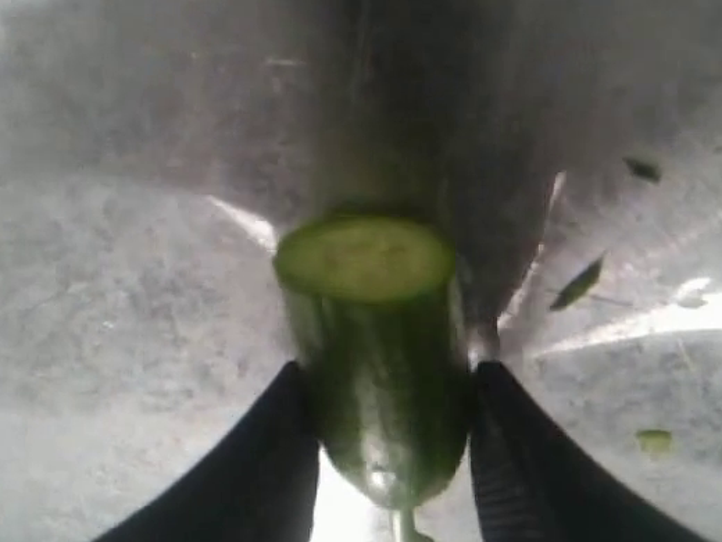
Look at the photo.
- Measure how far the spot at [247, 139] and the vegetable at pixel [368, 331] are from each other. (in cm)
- Roughly 3.4 cm.
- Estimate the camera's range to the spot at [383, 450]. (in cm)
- Roughly 10.3 cm.
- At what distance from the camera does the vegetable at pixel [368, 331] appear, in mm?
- Roughly 94 mm.
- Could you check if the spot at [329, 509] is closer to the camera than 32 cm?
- Yes.
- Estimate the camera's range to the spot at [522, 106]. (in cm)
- Roughly 9.5 cm.
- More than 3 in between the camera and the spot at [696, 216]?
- Yes.
